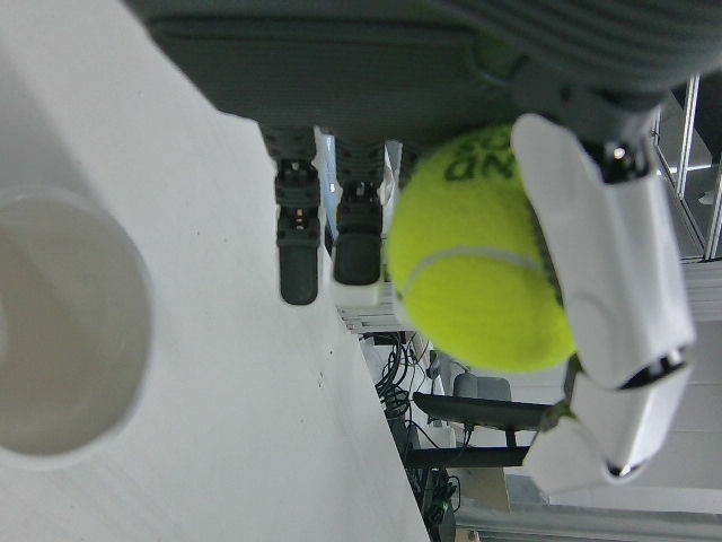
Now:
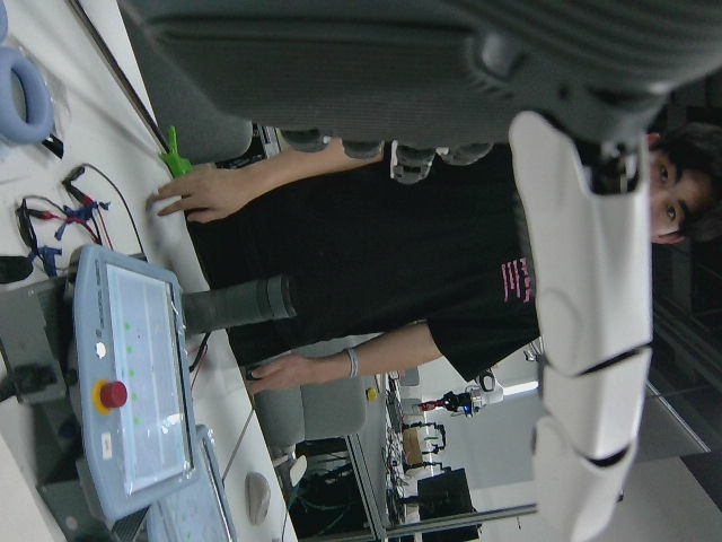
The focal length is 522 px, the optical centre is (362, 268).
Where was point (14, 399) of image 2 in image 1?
out of view
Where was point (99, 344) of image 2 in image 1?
out of view
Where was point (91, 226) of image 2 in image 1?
out of view
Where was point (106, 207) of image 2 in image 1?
out of view
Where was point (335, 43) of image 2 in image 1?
on the gripper
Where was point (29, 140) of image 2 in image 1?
out of view
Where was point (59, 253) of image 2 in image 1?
out of view
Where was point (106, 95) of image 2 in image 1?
out of view
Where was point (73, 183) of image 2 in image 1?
out of view
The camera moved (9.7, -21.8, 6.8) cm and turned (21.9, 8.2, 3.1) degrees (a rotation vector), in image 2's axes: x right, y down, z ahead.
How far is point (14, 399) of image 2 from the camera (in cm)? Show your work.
Match in image 1: out of view, so can't triangulate
Depth ~ 56.2 cm
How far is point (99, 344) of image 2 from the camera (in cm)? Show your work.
Match in image 1: out of view, so can't triangulate
Depth ~ 57.3 cm
